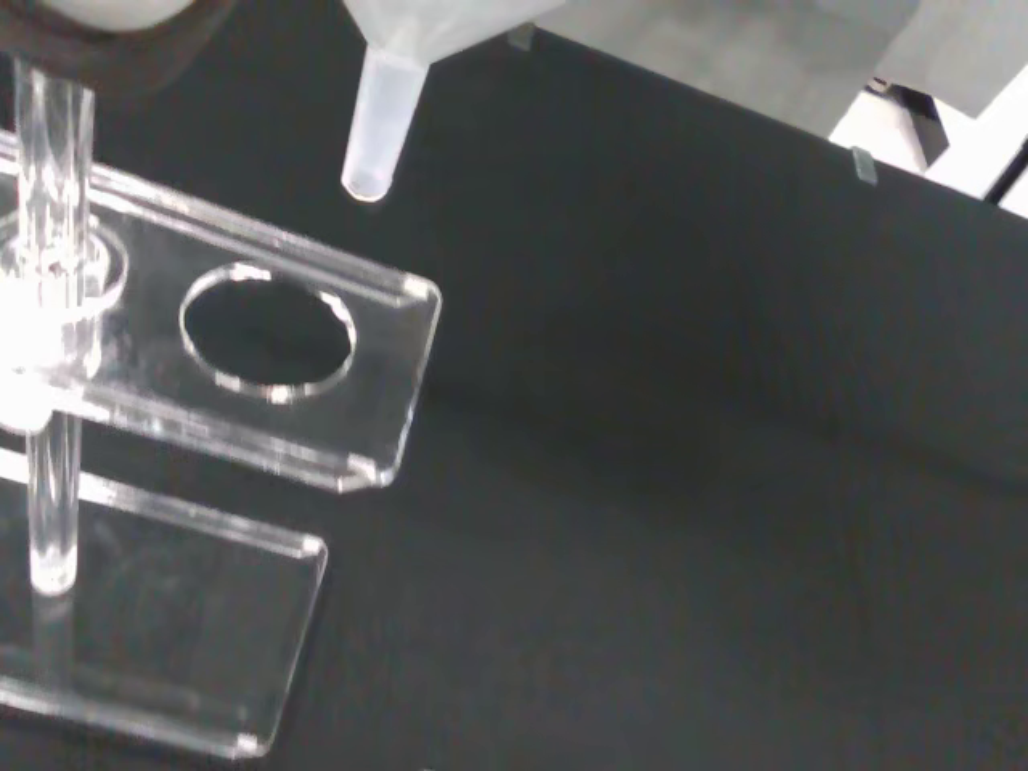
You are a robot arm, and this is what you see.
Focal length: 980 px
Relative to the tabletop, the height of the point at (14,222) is 19.3 cm.
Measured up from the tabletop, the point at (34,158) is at 21.7 cm.
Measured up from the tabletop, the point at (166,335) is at 18.3 cm.
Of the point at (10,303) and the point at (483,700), the point at (10,303) is higher.
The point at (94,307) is 18.4 cm above the tabletop.
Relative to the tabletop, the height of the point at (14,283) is 18.5 cm.
